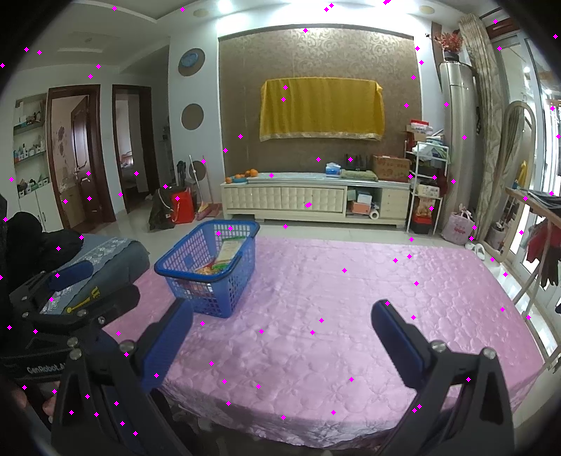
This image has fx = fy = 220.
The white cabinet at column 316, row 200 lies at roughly 5.8 ft from the camera.
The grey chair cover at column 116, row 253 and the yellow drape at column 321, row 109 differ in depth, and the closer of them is the grey chair cover.
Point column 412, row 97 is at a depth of 4.7 ft.
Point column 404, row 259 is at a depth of 1.9 ft.
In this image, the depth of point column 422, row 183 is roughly 4.8 ft.
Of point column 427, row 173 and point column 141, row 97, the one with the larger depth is point column 141, row 97.
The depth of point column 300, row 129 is 5.7 ft.
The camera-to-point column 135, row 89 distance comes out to 7.1 ft.
